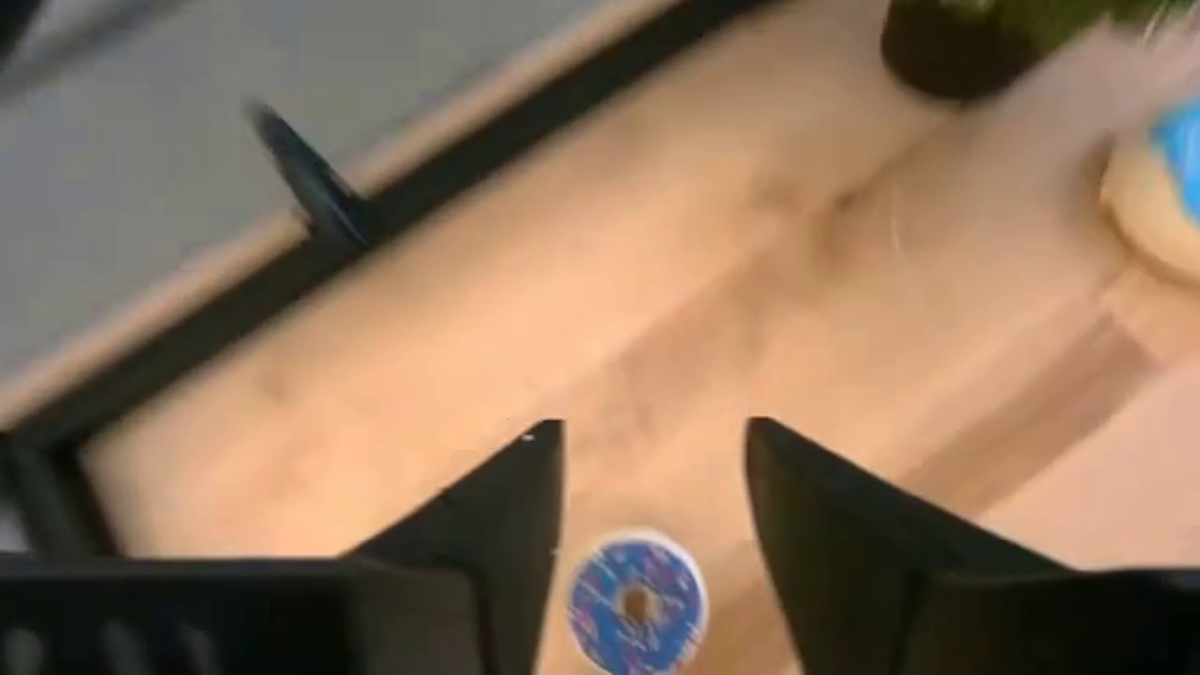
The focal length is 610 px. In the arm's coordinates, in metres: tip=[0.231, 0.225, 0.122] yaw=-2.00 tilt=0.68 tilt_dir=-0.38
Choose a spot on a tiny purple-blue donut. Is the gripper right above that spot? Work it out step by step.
Tiny purple-blue donut: at (638, 600)
Spot straight below the gripper: (647, 502)
Offset right in the image ≈ -0.004 m
Offset up in the image ≈ -0.033 m
Image right, in the arm's axes = (cos(yaw), sin(yaw)) = (cos(-2.00), sin(-2.00)) = (-0.416, -0.909)
Image up, in the arm's axes = (-sin(yaw), cos(yaw)) = (0.909, -0.416)
Move = offset right × image right + offset up × image up = -0.004 × (-0.416, -0.909) + (-0.033) × (0.909, -0.416) = (-0.028, 0.017) m
New position = tip + move = (0.231, 0.225) + (-0.028, 0.017) = (0.203, 0.242) m
Length of the move = √((-0.028)² + 0.017²) = 0.033 m
Lined up (within 0.02 m)? 0.033 ≥ 0.02, so no
